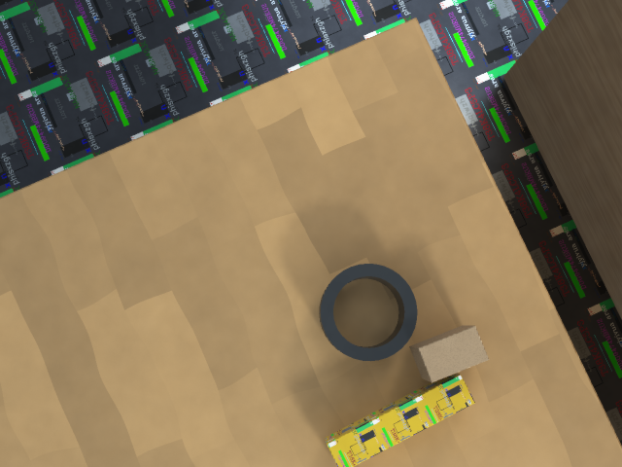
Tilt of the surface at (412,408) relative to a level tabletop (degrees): 0
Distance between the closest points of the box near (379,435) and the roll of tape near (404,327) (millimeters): 50
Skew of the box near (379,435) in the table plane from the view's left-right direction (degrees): 27
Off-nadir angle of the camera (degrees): 6
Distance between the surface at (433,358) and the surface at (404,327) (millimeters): 46
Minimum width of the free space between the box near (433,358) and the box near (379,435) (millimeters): 5
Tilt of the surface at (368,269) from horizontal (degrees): 0
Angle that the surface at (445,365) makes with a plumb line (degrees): 90
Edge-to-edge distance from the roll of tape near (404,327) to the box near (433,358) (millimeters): 10
